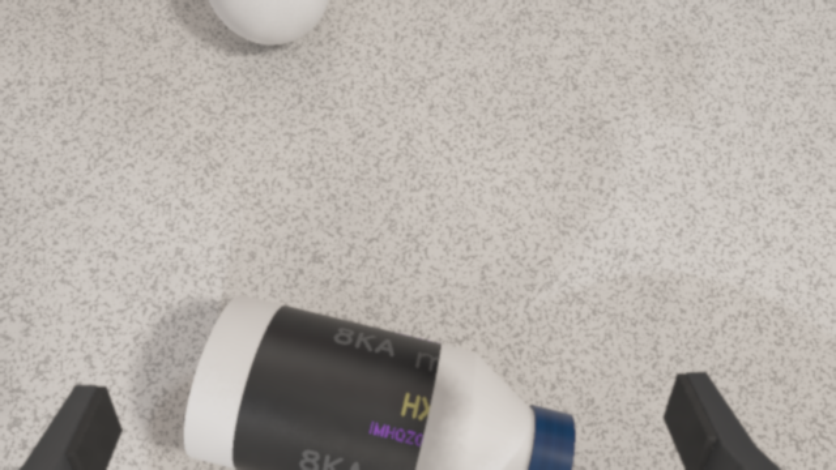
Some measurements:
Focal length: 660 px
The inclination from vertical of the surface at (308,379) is 84 deg.
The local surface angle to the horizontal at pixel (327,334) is 42 deg.
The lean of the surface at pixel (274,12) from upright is 22 deg.
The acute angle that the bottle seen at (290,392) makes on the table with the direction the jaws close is 15 deg.
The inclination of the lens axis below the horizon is 71 deg.
